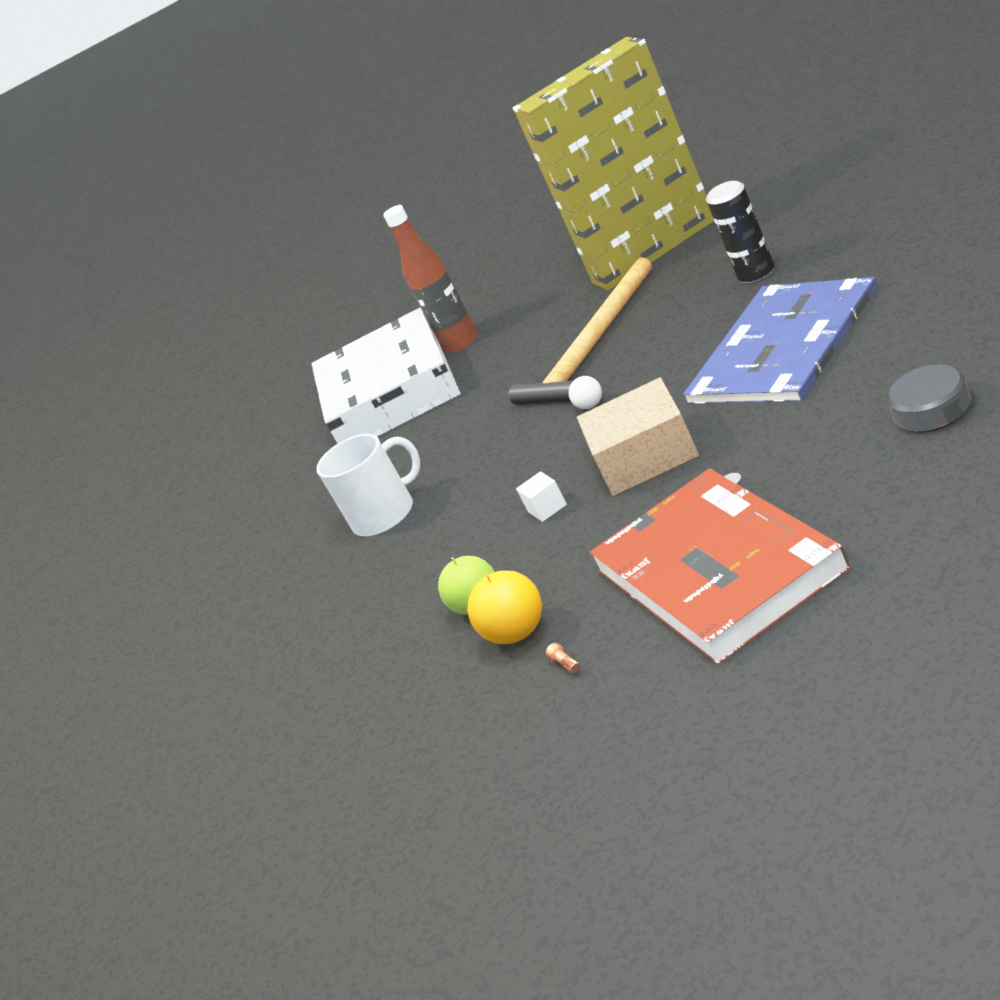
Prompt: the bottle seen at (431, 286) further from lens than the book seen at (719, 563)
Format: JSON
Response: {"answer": true}

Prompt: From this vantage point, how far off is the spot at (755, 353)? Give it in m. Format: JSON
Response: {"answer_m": 1.9}

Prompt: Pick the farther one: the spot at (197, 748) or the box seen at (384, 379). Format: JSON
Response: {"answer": "box seen at (384, 379)"}

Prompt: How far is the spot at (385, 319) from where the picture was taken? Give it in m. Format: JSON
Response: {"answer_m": 2.6}

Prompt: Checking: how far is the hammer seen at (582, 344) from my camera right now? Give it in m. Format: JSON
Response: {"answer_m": 2.1}

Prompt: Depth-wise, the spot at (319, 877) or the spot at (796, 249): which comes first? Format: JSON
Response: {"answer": "spot at (319, 877)"}

